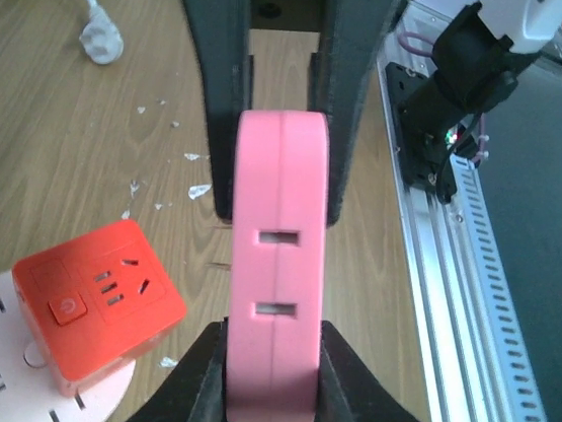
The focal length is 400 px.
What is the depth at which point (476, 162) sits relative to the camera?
51.6cm

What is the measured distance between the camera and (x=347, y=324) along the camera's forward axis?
1.076 feet

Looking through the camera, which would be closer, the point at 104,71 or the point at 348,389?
the point at 348,389

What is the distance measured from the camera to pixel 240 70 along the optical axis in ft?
0.28

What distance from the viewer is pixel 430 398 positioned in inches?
12.88

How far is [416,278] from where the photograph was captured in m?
0.38

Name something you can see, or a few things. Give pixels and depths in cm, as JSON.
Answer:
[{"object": "metal rail", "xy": [452, 261], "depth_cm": 41.4}, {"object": "orange-red cube adapter", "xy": [97, 307], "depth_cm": 17.5}, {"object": "flat pink block", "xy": [281, 261], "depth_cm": 7.4}]

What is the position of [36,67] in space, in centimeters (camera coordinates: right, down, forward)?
(-20.4, -12.0, 32.1)

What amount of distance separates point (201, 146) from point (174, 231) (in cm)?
8.9

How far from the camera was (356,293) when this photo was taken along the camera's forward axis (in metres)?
0.35

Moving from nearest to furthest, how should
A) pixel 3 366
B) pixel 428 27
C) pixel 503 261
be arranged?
pixel 3 366 → pixel 503 261 → pixel 428 27

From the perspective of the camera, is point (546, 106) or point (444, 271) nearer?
point (444, 271)

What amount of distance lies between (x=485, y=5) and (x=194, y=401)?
1.388ft

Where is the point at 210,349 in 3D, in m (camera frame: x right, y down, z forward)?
(-0.014, 0.027, 0.077)

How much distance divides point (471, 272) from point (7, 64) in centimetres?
46.9

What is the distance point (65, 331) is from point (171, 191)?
0.17 m

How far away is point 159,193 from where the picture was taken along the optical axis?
313 mm

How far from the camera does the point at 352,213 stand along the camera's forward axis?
0.39 m
